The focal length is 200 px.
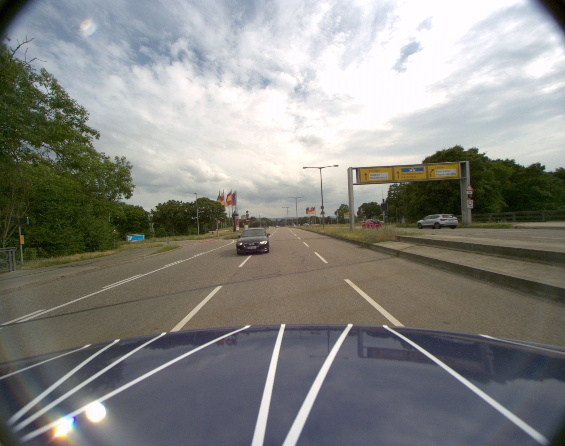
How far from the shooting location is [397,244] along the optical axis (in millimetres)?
10813

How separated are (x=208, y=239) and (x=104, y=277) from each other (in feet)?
84.5

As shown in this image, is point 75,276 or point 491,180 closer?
point 75,276

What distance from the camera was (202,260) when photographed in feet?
34.4

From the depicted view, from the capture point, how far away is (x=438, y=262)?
666cm

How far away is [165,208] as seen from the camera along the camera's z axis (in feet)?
191

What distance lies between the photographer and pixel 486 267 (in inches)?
222

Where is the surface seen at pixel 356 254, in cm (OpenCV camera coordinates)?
(394, 158, 1070)

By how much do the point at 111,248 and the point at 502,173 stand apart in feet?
171

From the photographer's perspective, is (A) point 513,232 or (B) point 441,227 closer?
(A) point 513,232

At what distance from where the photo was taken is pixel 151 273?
321 inches

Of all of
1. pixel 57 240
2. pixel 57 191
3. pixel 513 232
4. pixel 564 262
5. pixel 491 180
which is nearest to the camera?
pixel 564 262

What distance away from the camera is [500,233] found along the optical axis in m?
14.1

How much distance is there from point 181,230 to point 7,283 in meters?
66.2

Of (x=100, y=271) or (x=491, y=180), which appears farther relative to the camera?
(x=491, y=180)

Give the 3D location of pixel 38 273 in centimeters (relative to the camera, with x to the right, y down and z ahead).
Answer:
(-1084, 214, 879)

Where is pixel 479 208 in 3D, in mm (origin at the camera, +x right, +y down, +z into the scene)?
(31137, -2579, 31473)

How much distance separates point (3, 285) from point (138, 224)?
187 feet

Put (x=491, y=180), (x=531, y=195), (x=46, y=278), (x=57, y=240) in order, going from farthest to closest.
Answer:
(x=531, y=195) > (x=491, y=180) > (x=57, y=240) > (x=46, y=278)

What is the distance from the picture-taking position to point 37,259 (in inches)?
432

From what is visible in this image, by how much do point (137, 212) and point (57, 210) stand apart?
162 ft

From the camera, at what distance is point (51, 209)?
12.0m

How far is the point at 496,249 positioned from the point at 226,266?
965 cm
